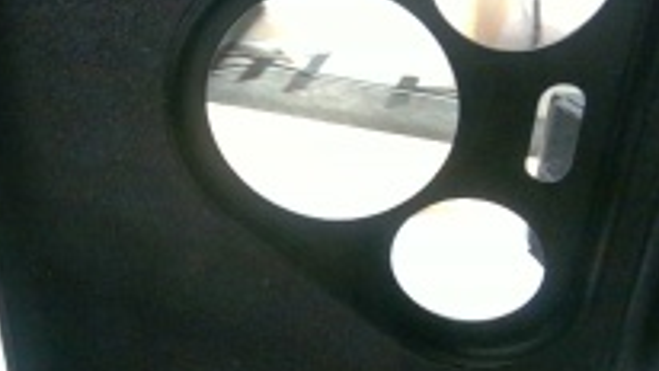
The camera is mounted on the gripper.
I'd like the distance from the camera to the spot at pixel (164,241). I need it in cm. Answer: 7.9
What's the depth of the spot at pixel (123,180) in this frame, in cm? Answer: 7.6
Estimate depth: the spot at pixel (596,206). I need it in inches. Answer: 3.2
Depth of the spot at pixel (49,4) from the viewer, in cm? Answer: 6.8
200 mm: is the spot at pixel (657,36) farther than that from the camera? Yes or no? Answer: no
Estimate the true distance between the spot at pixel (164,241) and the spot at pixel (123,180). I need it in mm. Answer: 9
